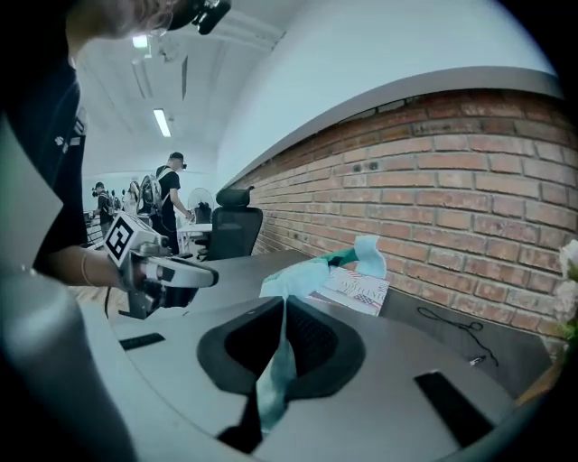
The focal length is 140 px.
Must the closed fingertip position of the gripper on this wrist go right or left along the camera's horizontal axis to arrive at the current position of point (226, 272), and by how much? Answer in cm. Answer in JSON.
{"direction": "left", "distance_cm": 25.1}

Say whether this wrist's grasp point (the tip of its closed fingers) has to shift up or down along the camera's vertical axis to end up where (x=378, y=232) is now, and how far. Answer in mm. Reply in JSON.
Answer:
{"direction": "up", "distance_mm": 43}

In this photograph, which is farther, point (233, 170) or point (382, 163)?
point (233, 170)

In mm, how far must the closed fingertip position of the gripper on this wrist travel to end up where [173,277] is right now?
158

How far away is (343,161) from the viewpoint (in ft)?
1.844

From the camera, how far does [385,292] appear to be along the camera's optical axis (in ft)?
1.100

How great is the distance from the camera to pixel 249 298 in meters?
0.374

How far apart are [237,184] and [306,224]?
5.627 ft

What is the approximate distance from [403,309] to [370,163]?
1.708ft

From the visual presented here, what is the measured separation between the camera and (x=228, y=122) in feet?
8.250

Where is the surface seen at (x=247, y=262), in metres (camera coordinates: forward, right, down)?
(0.642, -0.206, 0.159)

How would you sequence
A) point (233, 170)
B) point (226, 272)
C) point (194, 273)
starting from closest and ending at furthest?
1. point (194, 273)
2. point (226, 272)
3. point (233, 170)

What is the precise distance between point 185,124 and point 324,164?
4.083 metres

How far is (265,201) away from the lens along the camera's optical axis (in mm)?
1227

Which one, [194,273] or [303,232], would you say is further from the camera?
[303,232]

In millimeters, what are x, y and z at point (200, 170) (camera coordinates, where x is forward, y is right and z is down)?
(3634, -2743, -1856)

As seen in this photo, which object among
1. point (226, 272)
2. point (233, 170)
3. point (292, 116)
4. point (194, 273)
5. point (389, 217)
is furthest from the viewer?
point (233, 170)

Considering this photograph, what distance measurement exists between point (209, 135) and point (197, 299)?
460.3 cm

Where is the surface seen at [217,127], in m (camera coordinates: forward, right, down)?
(2.860, -1.889, -2.685)

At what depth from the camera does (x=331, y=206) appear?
0.637 m

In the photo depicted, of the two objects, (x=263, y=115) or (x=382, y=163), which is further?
(x=263, y=115)

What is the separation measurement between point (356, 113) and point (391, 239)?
1.695ft

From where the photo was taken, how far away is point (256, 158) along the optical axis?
105.1 cm

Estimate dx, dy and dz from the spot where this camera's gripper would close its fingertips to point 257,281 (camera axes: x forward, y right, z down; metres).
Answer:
(0.363, -0.106, 0.136)

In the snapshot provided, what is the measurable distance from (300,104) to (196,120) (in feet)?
11.783

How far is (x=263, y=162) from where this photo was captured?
1.170 m

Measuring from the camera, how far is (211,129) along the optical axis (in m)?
2.910
